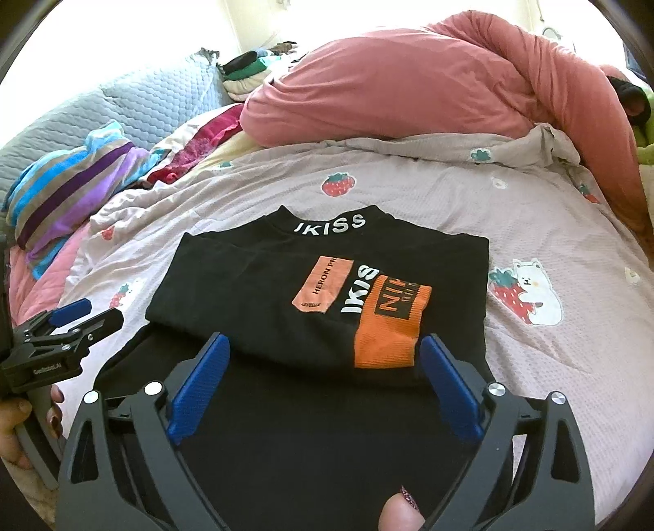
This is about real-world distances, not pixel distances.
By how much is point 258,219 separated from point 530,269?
1.206 ft

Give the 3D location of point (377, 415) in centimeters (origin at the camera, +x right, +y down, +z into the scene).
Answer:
(3.9, 10.9, 16.0)

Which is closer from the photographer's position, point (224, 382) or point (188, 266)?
point (224, 382)

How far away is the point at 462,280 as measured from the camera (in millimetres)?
218

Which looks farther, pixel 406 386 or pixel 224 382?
pixel 224 382

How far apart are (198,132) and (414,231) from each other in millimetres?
933

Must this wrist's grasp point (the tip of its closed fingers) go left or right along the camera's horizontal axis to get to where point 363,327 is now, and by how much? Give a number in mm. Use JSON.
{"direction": "right", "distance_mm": 31}

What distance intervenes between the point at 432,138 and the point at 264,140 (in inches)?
16.21

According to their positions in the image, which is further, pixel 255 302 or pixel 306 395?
pixel 255 302

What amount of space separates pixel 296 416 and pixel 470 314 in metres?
0.17

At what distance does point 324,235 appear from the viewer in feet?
1.03

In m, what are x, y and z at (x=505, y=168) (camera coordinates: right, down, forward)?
(0.336, -0.187, 0.350)

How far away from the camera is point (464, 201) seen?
312 mm

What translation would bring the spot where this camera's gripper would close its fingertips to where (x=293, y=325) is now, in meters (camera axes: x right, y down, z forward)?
(-0.030, 0.014, 0.088)

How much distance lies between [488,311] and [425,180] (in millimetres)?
245

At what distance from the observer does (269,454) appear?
0.484 feet

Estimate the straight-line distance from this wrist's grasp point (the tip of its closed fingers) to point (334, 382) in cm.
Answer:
8.0

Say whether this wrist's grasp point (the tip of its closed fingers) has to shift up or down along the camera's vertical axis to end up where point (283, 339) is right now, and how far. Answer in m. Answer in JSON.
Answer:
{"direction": "down", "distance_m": 0.025}

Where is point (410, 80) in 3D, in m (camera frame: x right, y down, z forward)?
(0.153, -0.339, 0.340)

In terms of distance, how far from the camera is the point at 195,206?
465 millimetres

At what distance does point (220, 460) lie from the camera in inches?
5.62

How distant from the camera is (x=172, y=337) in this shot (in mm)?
240

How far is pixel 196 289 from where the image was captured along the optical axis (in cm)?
26.5

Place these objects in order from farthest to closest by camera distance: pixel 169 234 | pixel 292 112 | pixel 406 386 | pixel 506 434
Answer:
1. pixel 292 112
2. pixel 169 234
3. pixel 406 386
4. pixel 506 434

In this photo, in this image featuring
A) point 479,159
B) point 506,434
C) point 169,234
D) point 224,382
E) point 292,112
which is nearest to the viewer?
point 506,434

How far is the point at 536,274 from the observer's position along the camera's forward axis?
0.683 feet

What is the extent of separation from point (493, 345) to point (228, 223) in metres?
0.41
